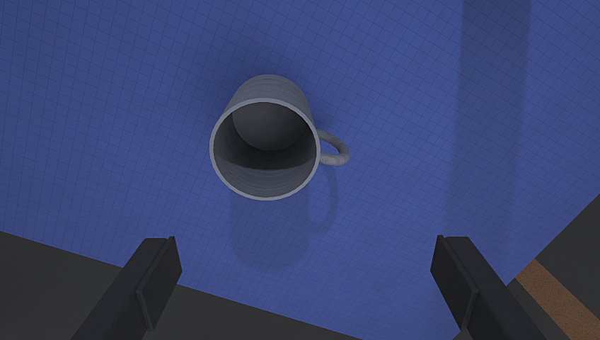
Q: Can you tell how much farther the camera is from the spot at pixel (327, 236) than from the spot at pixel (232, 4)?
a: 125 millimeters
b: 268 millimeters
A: a
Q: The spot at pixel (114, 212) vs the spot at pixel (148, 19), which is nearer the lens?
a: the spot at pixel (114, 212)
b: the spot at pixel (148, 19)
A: b
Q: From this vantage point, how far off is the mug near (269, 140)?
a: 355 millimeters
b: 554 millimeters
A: a
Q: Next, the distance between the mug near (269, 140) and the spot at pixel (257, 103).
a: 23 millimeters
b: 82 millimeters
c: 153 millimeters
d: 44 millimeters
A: d
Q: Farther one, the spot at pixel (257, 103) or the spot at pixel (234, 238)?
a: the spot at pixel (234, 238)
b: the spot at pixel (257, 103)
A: a
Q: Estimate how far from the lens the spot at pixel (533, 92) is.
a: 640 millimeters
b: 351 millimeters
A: b
